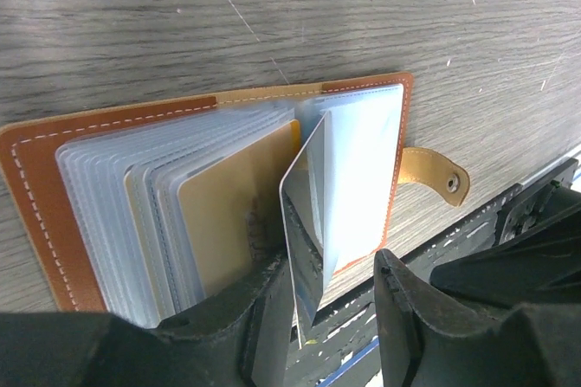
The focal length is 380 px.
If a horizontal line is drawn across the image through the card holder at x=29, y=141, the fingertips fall below it.
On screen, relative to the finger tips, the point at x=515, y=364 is lower.
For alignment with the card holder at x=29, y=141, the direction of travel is left.
